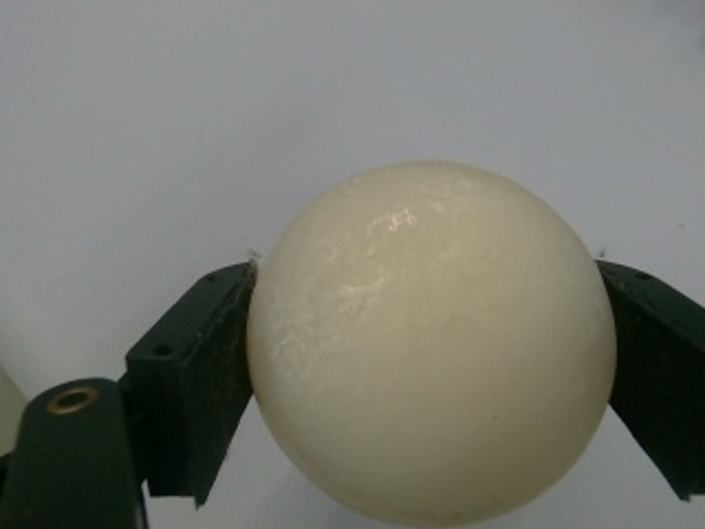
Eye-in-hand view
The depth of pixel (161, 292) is 204 mm.
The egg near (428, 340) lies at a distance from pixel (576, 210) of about 159 mm.
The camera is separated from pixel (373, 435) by 71 mm.
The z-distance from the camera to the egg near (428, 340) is 72 mm.
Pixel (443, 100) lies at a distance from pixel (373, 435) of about 196 mm.
